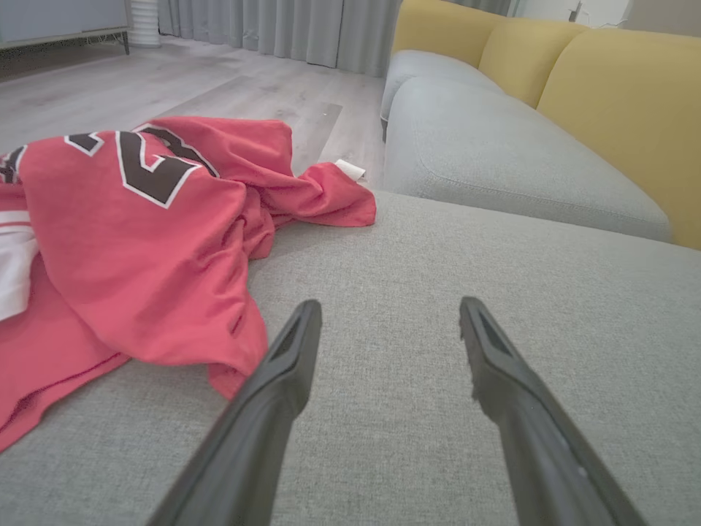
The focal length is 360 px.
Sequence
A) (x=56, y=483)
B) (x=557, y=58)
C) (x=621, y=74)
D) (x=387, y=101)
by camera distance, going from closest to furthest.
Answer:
(x=56, y=483) < (x=621, y=74) < (x=557, y=58) < (x=387, y=101)

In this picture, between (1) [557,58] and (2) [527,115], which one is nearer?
(2) [527,115]

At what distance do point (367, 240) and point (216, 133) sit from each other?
14.8 centimetres

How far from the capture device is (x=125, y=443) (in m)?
0.175

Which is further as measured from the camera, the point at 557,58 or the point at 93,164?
the point at 557,58

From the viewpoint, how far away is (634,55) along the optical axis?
3.091 ft

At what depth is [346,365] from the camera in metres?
0.218

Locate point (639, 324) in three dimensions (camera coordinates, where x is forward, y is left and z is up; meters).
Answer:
(0.273, -0.245, -0.052)

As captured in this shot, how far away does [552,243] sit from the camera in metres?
0.379

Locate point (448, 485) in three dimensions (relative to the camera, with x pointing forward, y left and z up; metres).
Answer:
(0.169, -0.049, -0.112)

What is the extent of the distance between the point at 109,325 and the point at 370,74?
3830 millimetres

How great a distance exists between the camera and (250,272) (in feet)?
0.913

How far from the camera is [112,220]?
0.240 metres

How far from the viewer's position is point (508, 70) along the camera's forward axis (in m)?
1.839

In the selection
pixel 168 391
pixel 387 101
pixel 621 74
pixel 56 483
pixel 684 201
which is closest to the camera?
pixel 56 483

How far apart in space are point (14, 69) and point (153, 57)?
0.905 meters

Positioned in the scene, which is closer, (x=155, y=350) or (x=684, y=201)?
(x=155, y=350)

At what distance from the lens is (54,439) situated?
17.4 centimetres

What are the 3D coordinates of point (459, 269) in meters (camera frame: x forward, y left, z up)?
(0.310, -0.097, -0.006)

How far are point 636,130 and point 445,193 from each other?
0.665 meters

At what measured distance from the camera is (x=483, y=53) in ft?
8.090

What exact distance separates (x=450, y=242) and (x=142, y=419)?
28.1cm

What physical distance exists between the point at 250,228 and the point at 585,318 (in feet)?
0.914
